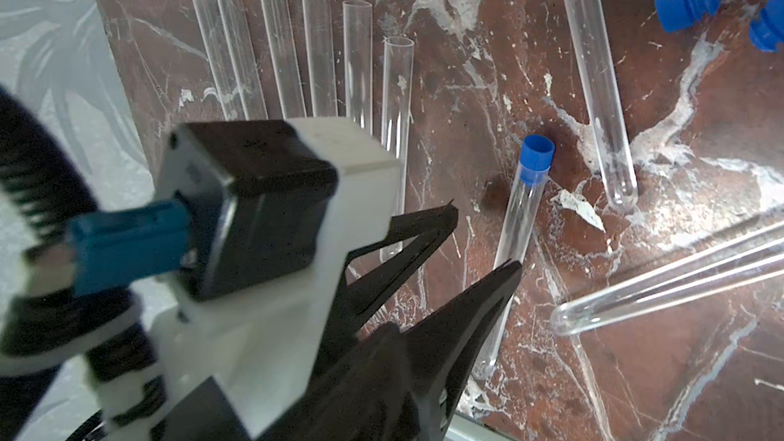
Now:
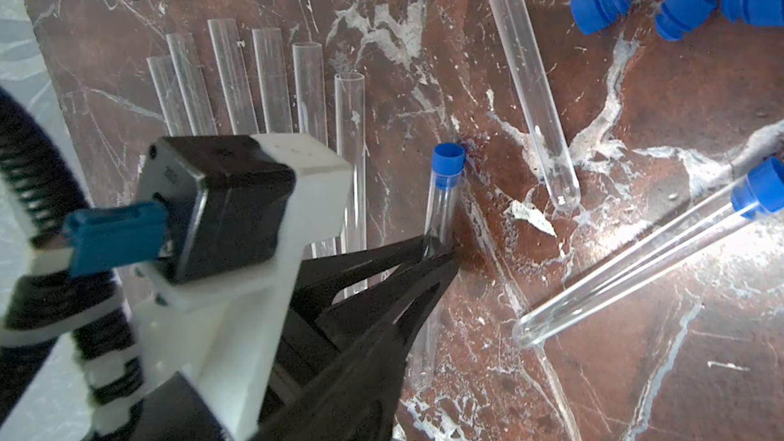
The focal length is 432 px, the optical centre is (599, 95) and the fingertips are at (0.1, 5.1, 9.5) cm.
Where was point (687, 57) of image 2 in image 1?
[777, 70]
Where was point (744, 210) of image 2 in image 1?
out of view
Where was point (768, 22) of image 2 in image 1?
out of view
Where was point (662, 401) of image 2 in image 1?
[699, 407]
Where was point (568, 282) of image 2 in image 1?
[613, 278]
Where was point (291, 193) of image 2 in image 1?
[333, 195]
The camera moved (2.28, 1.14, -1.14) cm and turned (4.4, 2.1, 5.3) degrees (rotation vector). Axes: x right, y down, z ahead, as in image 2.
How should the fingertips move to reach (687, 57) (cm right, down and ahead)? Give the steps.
Match in image 1: (777, 70)
Lens distortion: small
Corrected for the turn = (777, 70) rotated by (-4.4, -2.1, -5.3) degrees = (757, 88)
Shift in x = 757 − 687 = 70 px
Pixels from centre = 757 − 599 = 158 px
Depth = (focal length × move right − pixels from centre × move ahead) ÷ shift = (432 × 2.28 − 158 × (-1.14)) ÷ 70 = (984.96 − (-180.12)) ÷ 70 = 1165.08 ÷ 70 = 16.6 cm
Right of the camera ≈ 3.4 cm
Down from the camera ≈ -1.3 cm
From the fingertips = (right, down, depth) − fingertips = (3.4, -1.3, 16.6) − (0.1, 5.1, 9.5) = (3.3, -6.4, 7.1) cm
Between the fingers? no
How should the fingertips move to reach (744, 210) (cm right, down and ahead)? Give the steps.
Match in image 1: out of view, so can't triangulate
Estimated depth ≈ 15.2 cm
Right of the camera ≈ 5.1 cm
Down from the camera ≈ 3.8 cm
From the fingertips = (right, down, depth) − fingertips = (5.1, 3.8, 15.2) − (0.1, 5.1, 9.5) = (5.0, -1.3, 5.7) cm
Between the fingers? no
